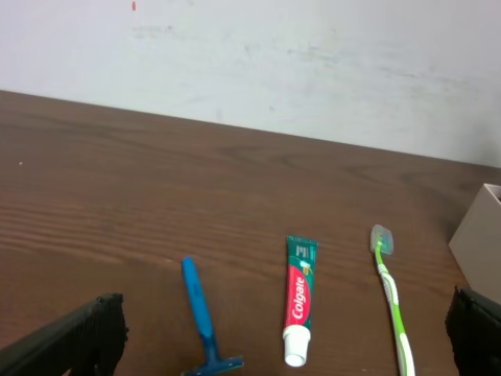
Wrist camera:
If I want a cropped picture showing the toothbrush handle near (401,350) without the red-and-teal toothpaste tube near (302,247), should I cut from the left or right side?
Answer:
left
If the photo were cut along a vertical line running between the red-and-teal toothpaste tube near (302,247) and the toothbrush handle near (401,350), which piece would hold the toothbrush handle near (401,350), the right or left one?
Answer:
right
